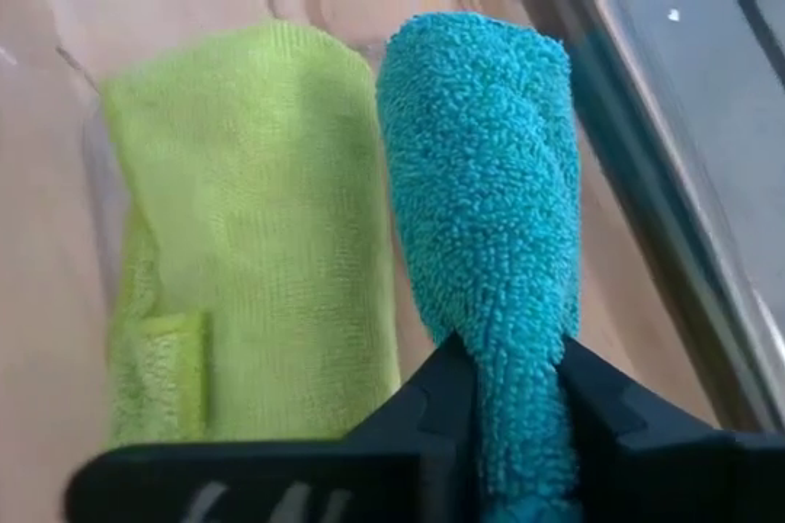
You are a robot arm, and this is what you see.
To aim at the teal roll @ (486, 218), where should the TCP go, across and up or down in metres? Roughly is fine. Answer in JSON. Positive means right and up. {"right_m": -0.01, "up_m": 0.03}
